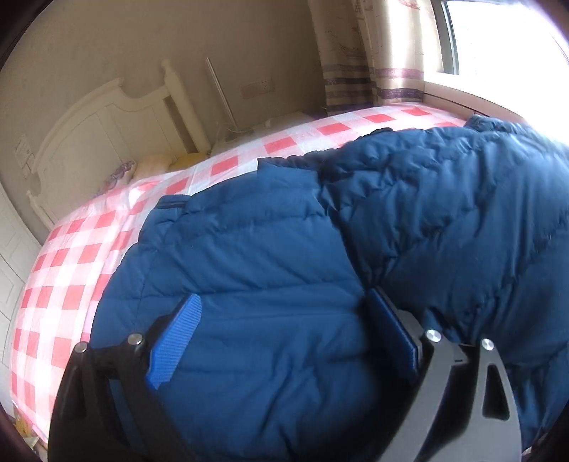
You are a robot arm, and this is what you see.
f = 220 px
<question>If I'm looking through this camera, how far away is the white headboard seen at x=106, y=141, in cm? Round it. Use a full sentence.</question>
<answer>The estimated depth of the white headboard seen at x=106, y=141 from the camera is 85 cm.</answer>
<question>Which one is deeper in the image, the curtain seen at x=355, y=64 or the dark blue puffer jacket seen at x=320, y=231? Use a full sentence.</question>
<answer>When the dark blue puffer jacket seen at x=320, y=231 and the curtain seen at x=355, y=64 are compared by camera distance, the farther is the curtain.</answer>
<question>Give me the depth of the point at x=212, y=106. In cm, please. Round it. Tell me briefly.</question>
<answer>The point at x=212, y=106 sits 96 cm from the camera.</answer>
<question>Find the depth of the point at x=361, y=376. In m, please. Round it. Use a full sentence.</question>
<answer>The point at x=361, y=376 lies at roughly 0.08 m from the camera.</answer>
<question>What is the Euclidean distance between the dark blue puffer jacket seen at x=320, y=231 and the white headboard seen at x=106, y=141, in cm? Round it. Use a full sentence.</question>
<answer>The Euclidean distance from the dark blue puffer jacket seen at x=320, y=231 to the white headboard seen at x=106, y=141 measures 135 cm.</answer>
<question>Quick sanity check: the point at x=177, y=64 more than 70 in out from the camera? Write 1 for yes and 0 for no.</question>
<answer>0</answer>
